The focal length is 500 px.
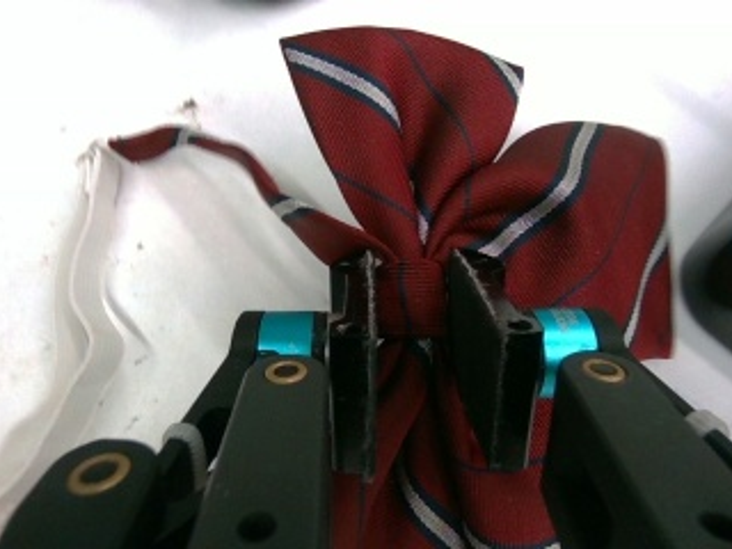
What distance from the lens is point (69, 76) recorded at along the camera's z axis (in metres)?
0.175

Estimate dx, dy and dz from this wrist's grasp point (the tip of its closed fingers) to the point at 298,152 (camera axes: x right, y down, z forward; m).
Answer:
(-0.030, -0.046, 0.049)

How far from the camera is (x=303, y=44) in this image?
92 mm

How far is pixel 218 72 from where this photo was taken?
0.173m

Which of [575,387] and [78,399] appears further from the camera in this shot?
[78,399]

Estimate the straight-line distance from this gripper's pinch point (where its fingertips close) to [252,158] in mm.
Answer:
79

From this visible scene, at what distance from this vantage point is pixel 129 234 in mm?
155

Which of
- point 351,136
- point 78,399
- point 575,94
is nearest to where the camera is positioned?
point 351,136

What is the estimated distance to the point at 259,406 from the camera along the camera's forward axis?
0.060m

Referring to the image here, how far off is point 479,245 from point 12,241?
14.8 centimetres

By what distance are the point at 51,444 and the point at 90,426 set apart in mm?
11

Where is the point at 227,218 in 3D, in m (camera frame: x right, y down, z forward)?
(-0.043, -0.018, 0.155)

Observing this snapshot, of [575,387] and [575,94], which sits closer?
[575,387]

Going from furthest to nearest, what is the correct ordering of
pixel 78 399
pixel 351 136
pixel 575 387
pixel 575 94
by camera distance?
pixel 575 94, pixel 78 399, pixel 351 136, pixel 575 387

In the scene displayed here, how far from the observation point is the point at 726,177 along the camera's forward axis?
0.152 meters

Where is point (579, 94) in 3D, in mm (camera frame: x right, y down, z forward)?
(71, -59, 164)

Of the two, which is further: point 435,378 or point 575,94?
point 575,94

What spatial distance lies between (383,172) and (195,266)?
84mm

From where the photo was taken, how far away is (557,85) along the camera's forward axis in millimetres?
166

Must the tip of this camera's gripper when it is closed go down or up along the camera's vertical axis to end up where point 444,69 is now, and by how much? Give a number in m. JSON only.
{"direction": "up", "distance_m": 0.046}

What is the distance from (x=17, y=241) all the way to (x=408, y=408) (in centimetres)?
14.0

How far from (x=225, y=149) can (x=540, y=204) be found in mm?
110

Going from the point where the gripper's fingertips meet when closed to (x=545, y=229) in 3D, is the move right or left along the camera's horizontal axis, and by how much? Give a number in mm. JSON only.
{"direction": "right", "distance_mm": 25}

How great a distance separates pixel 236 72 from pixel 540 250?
5.11 inches

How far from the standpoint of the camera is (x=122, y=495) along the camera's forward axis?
4.8 cm

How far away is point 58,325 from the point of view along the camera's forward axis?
147 millimetres

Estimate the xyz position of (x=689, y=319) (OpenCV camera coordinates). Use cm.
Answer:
(9.0, 1.2, 13.8)
